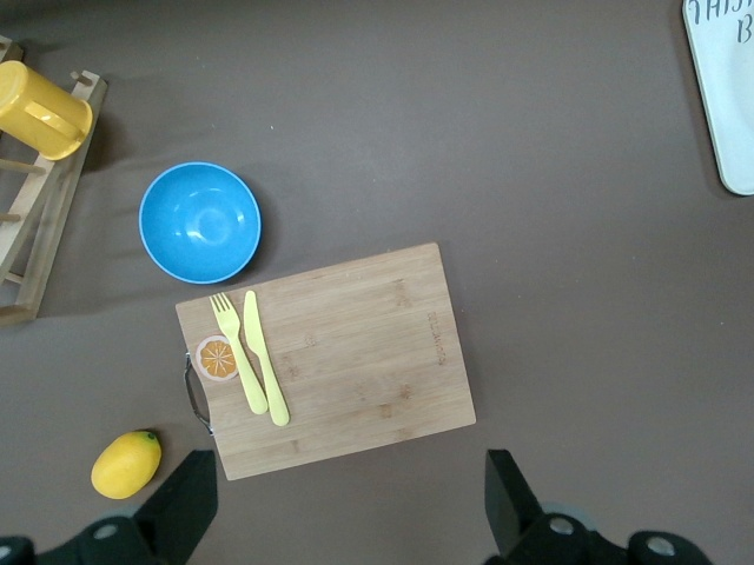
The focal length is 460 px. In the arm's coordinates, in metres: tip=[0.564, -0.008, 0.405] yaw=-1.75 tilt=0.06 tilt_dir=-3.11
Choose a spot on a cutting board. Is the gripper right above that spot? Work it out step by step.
Cutting board: pixel (362, 336)
Going straight down, the gripper lands at: (368, 291)
Offset right in the image ≈ -0.009 m
Offset up in the image ≈ -0.056 m
Image right, in the arm's axes = (cos(yaw), sin(yaw)) = (cos(-1.75), sin(-1.75)) = (-0.178, -0.984)
Image up, in the arm's axes = (-sin(yaw), cos(yaw)) = (0.984, -0.178)
Move = offset right × image right + offset up × image up = -0.009 × (-0.178, -0.984) + (-0.056) × (0.984, -0.178) = (-0.054, 0.019) m
New position = tip + move = (0.564, -0.008) + (-0.054, 0.019) = (0.510, 0.011) m
Distance to move = √((-0.054)² + 0.019²) = 0.057 m
Lined up (within 0.02 m)? 0.057 ≥ 0.02, so no
